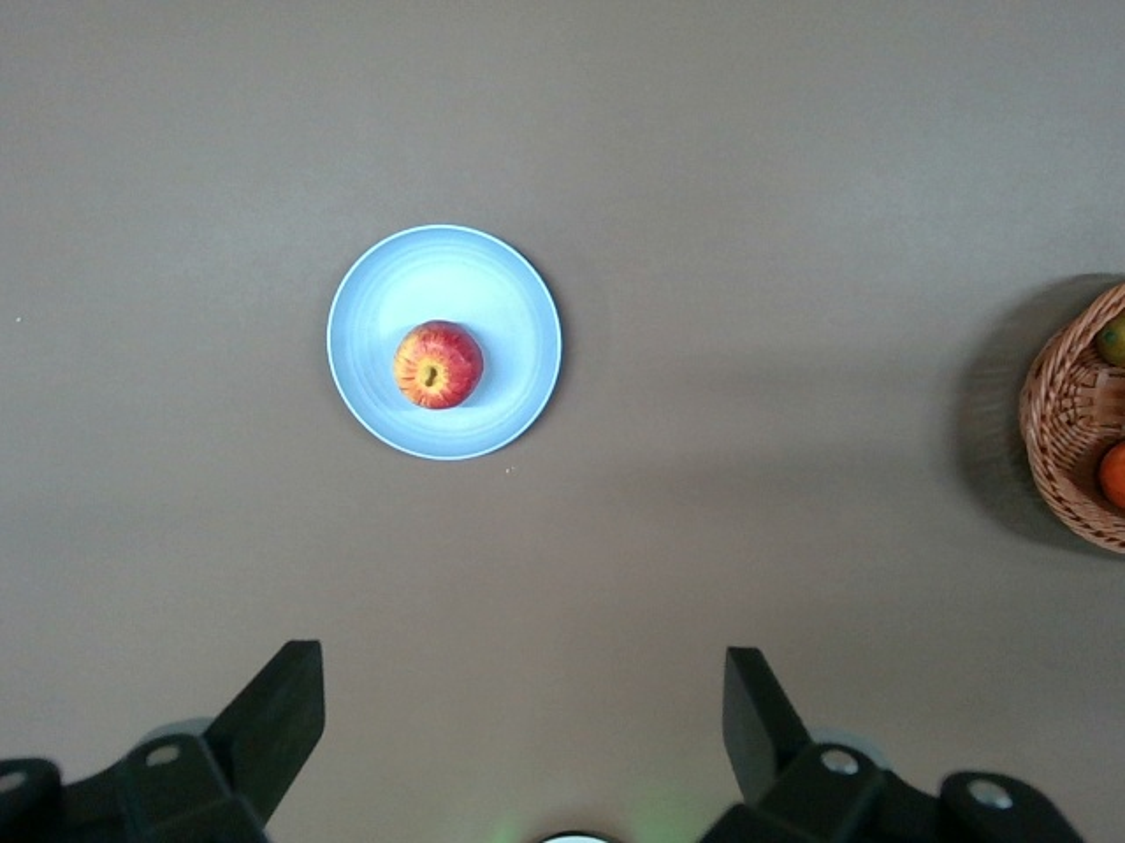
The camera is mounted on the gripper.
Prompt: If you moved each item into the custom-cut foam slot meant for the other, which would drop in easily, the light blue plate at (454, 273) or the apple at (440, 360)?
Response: The apple.

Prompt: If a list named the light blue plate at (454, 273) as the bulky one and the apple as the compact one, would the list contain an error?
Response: No.

